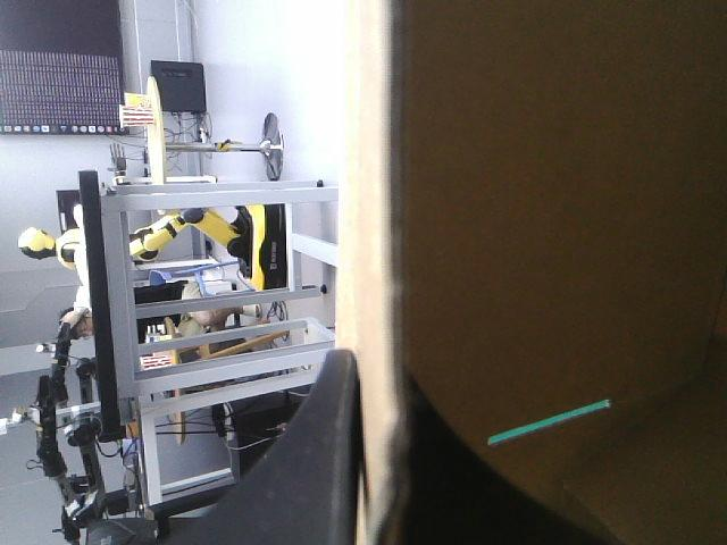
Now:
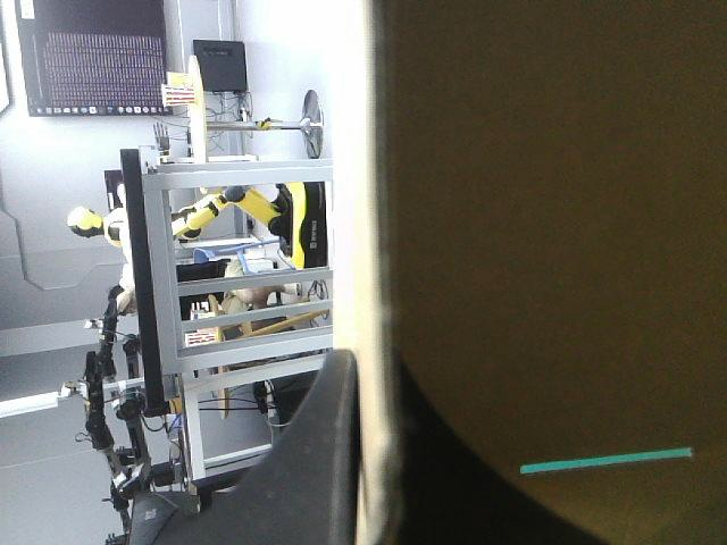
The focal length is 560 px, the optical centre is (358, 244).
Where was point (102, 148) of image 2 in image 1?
[56, 167]
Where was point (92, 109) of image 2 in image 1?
[45, 128]
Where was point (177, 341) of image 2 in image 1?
[134, 363]
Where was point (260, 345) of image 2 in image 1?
[219, 367]
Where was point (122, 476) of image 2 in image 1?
[75, 504]
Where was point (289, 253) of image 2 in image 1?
[248, 274]
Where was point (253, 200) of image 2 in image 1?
[212, 221]
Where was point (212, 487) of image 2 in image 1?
[169, 512]
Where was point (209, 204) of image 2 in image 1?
[167, 226]
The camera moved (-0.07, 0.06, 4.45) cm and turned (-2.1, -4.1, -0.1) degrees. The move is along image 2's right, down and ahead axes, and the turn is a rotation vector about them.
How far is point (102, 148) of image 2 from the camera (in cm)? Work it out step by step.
Match in image 1: (56, 167)
Lens distortion: small
With the camera's turn undone = (56, 167) rotated by (2.1, 4.1, 0.1) degrees = (105, 149)
Parallax in x = 105 - 102 = 3 px, too small to triangulate
Depth ≈ 533.0 cm
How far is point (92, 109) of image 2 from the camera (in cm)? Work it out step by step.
Match in image 1: (45, 128)
Lens distortion: small
With the camera's turn undone = (45, 128) rotated by (2.1, 4.1, 0.1) degrees = (94, 111)
Parallax in x = 94 - 92 = 2 px, too small to triangulate
Depth ≈ 528.7 cm
